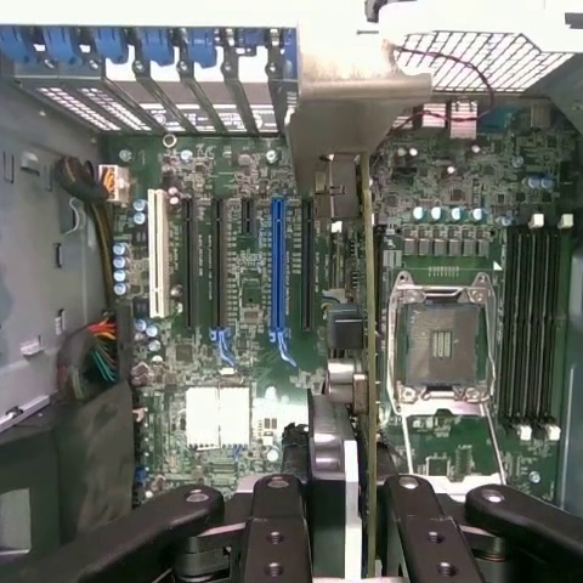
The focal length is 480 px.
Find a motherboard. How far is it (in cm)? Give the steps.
Pixel: (233, 273)
Edges: (123, 305), (565, 304)
Span in pixels = √((565 − 123)² + (305 − 304)²) = 442 px
Real span ≈ 31.2 cm
Distance = focal length × real span ÷ span in pixels = 480 × 31.2 ÷ 442 = 33.9 cm
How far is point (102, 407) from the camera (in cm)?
27.6
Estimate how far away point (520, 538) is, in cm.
9.1
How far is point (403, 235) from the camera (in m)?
0.333
